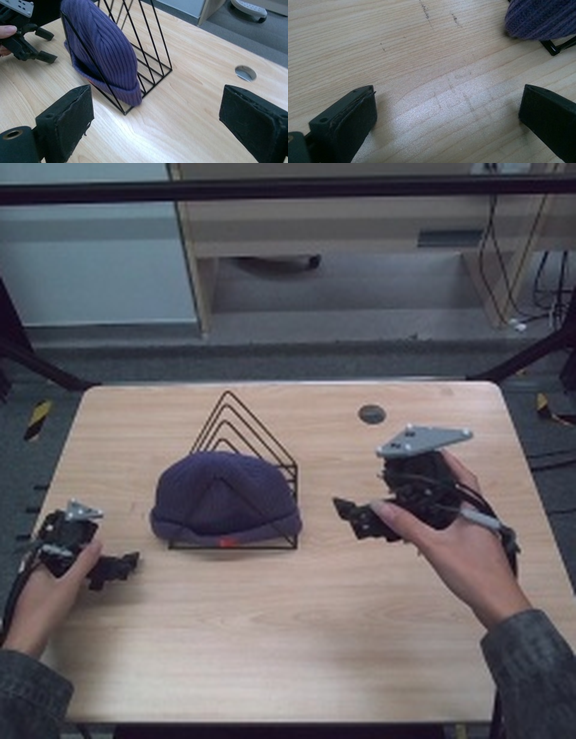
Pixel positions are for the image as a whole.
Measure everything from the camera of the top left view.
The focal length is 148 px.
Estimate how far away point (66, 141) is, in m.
0.063
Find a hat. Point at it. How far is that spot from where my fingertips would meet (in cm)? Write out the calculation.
Where the fingertips would meet: at (155, 90), depth ≈ 11.2 cm
Hat: at (102, 54), depth ≈ 21.6 cm
Forward = object depth - fingertip depth = 21.6 - 11.2 = 10.4 cm
Right of the fingertips ≈ -7.0 cm
Down from the fingertips ≈ -4.7 cm
Total distance = √(forward² + right² + down²) = √(10.4² + (-7.0)² + (-4.7)²) = 13.4 cm
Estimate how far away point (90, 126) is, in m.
0.279
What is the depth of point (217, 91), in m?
0.328
